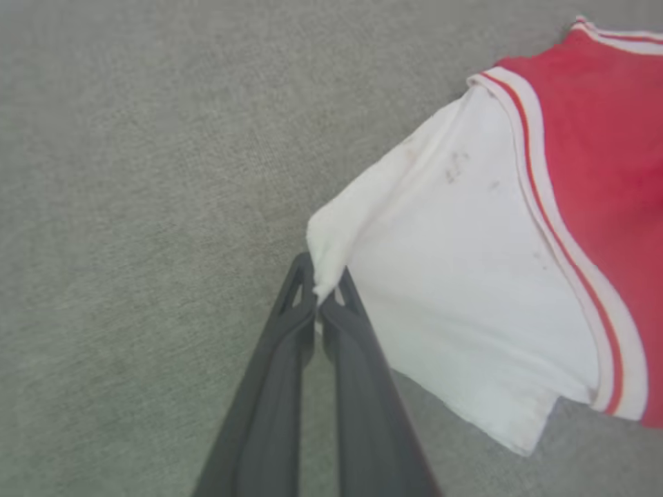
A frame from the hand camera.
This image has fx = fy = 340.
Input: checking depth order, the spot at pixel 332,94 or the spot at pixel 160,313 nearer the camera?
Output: spot at pixel 160,313
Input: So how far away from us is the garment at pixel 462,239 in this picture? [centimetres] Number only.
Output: 13.9
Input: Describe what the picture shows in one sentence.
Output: Dark gripper jaws are at the edge of the white part of a red and white garment lying on a plain gray surface.
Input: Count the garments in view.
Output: There is one garment in view.
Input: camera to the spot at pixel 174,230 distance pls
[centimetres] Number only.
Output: 14.3
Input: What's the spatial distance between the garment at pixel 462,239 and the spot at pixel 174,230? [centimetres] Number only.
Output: 12.1
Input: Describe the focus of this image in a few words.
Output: Slightly soft and blurry.
